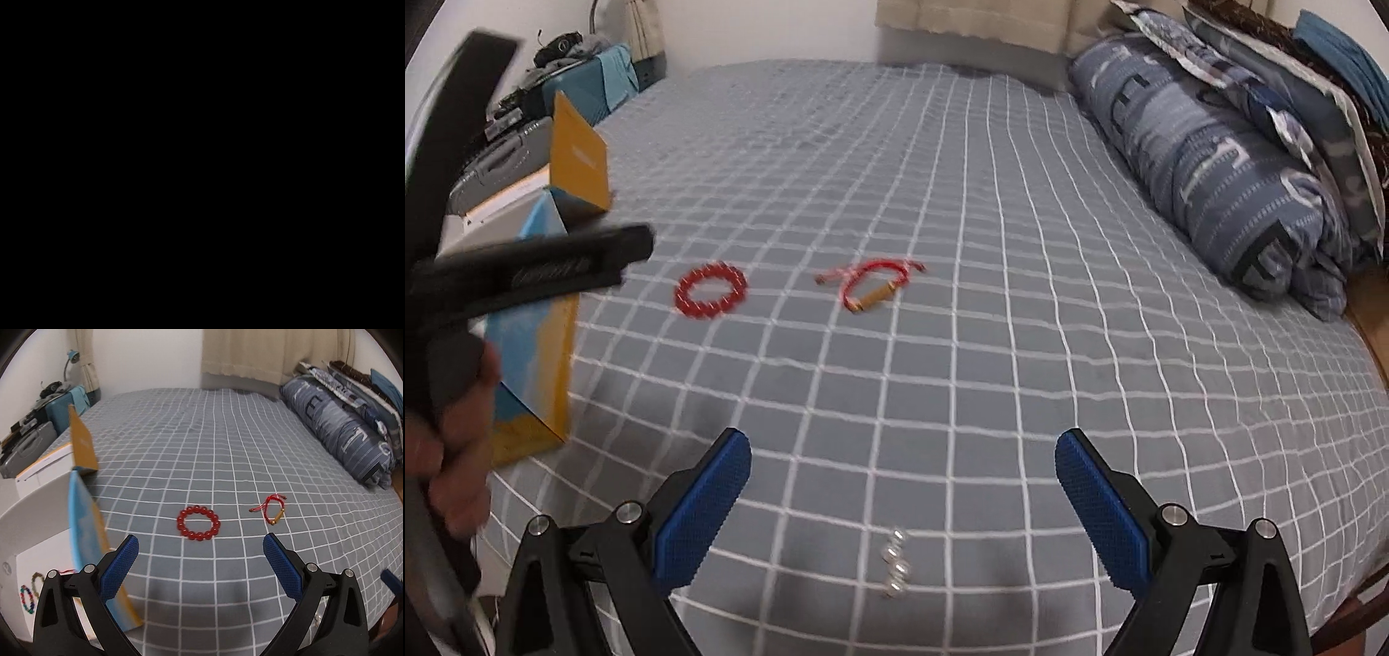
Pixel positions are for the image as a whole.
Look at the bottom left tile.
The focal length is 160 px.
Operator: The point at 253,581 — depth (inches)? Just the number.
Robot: 7.8
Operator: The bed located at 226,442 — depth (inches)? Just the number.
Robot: 19.7
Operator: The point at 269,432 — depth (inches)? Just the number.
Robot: 23.4
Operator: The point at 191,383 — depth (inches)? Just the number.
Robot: 35.2
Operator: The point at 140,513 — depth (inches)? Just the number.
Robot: 11.0
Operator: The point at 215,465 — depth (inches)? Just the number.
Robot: 15.7
